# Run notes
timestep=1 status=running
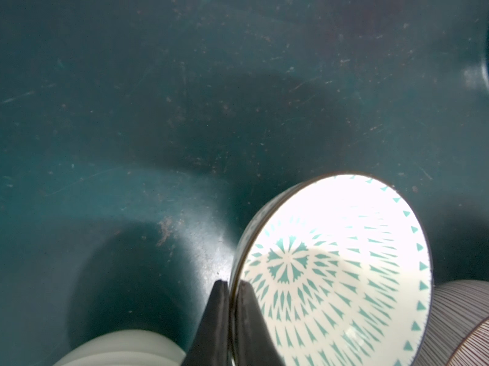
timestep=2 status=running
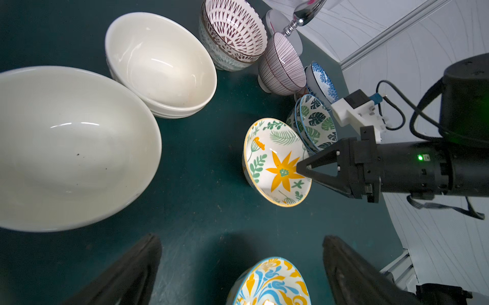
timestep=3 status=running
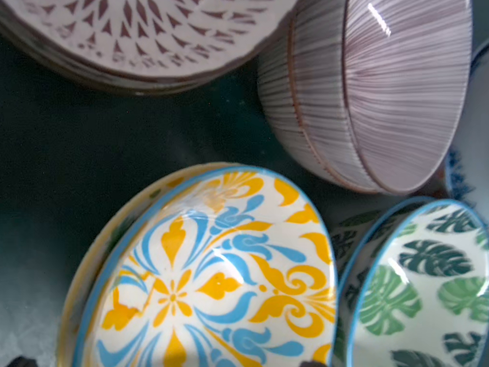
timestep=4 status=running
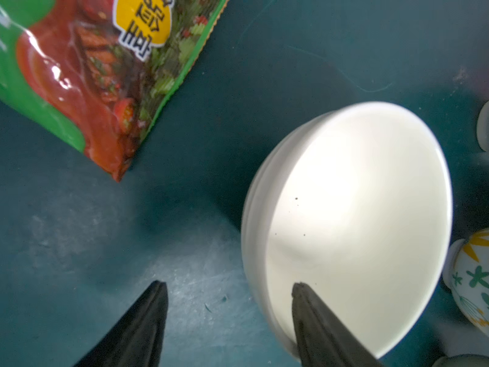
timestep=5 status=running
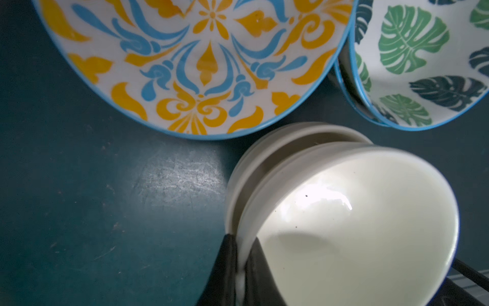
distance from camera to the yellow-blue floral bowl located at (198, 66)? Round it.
5 inches
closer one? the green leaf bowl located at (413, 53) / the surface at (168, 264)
the green leaf bowl located at (413, 53)
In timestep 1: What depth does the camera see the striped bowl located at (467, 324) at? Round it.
6 inches
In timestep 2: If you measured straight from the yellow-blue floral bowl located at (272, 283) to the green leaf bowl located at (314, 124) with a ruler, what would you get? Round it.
11 inches
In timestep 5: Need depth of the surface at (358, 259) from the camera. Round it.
5 inches
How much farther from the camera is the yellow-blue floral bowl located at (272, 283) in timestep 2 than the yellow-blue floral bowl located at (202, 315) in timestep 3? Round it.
2 inches
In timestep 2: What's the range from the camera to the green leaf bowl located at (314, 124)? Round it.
15 inches
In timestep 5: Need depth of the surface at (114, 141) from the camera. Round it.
5 inches
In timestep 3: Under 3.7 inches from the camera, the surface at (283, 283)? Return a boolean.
false
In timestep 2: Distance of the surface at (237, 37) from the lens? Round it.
12 inches
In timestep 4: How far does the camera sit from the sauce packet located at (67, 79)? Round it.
3 inches
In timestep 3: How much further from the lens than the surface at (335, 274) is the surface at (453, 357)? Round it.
3 inches
